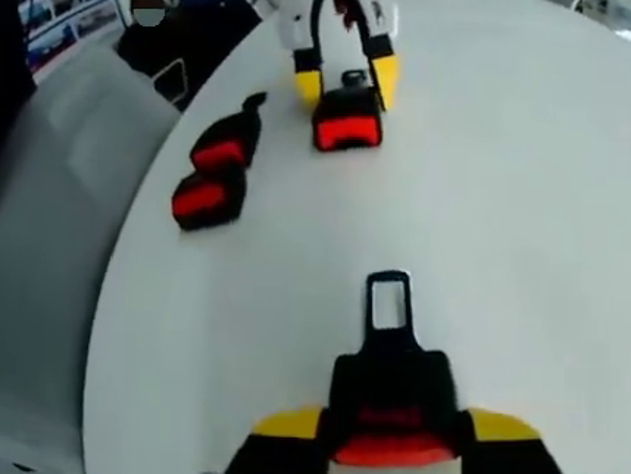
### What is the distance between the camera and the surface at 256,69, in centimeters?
43.0

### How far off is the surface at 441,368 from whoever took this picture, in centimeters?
10.5

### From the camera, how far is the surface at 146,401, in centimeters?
15.1

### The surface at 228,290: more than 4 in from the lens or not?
yep

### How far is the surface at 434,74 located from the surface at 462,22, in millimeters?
323

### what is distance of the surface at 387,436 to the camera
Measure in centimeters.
9.1

